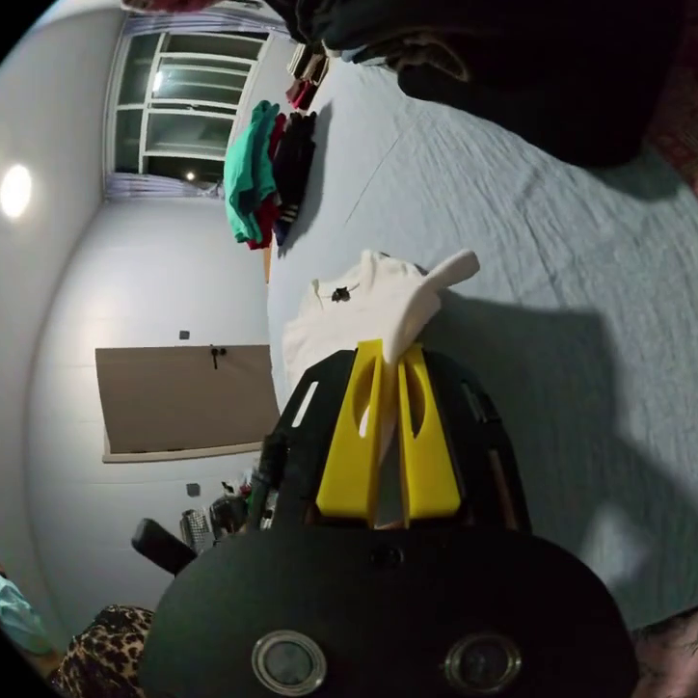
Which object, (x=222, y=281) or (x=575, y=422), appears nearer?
(x=575, y=422)

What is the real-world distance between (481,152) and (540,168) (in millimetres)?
69

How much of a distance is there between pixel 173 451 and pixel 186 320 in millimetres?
1556

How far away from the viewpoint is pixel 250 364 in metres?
2.499

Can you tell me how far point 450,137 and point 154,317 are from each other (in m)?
3.639

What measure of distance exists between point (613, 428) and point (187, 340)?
3.486m

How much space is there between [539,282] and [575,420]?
102 mm

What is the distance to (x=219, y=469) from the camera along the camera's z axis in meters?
2.349

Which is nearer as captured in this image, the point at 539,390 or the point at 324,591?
the point at 324,591

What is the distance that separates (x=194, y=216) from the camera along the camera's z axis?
3.718 metres

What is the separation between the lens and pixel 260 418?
2.599 meters

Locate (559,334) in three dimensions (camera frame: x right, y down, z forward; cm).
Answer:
(14.2, -1.1, 14.6)

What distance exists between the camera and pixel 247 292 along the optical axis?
3490 mm

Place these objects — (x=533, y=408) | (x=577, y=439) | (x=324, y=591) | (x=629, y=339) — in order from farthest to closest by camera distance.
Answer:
(x=533, y=408) > (x=577, y=439) > (x=629, y=339) > (x=324, y=591)

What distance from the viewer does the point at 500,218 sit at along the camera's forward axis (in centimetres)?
18.4

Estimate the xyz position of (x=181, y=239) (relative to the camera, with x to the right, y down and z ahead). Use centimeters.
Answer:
(-253.8, -160.1, 346.8)

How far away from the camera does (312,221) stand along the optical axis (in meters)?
0.615

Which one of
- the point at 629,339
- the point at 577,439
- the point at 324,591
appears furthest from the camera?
the point at 577,439

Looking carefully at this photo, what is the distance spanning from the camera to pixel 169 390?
7.206 ft

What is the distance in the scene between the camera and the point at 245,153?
596 mm

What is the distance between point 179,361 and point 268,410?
38.26 inches

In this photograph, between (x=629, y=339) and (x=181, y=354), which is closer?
(x=629, y=339)

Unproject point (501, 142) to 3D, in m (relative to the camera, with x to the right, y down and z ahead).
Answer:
(0.127, -0.187, 0.171)
